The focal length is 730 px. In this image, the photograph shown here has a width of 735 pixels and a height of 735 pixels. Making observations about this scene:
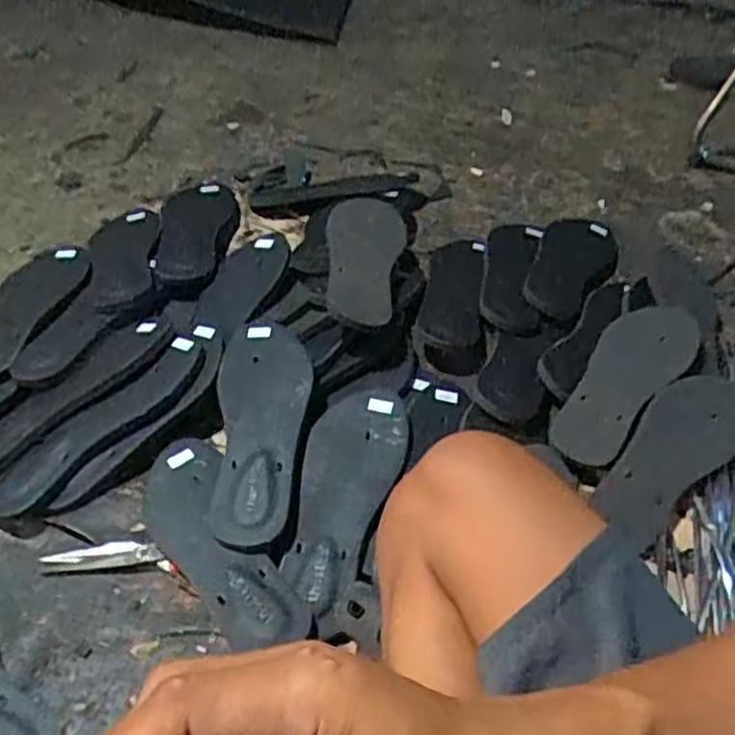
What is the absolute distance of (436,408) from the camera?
0.758 metres

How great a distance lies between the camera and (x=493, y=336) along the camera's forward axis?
0.818 metres

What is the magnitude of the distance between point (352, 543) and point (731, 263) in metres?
0.769

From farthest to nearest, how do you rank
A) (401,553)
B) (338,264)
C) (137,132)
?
1. (137,132)
2. (338,264)
3. (401,553)

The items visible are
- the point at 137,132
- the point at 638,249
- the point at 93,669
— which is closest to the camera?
the point at 93,669

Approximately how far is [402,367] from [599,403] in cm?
21.8

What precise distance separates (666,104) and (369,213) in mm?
1031

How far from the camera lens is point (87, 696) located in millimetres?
591

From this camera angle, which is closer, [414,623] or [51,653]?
[414,623]

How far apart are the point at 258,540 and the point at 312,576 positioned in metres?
0.056

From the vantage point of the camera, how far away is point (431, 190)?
104.8cm

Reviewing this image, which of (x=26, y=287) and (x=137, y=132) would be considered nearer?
(x=26, y=287)

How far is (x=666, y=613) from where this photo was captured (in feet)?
1.435

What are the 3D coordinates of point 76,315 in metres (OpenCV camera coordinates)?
(-0.316, -0.056, 0.790)

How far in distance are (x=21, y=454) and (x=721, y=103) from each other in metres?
1.303

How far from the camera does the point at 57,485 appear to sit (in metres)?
0.677

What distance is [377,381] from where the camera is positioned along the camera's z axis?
0.762 m

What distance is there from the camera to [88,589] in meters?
0.647

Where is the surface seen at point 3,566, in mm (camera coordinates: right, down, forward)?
(-325, 178, 649)

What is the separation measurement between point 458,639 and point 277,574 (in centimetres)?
22.7

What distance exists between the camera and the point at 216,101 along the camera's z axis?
3.914 ft

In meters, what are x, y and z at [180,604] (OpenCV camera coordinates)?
(-0.165, 0.209, 0.641)

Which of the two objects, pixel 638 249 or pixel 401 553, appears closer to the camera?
pixel 401 553
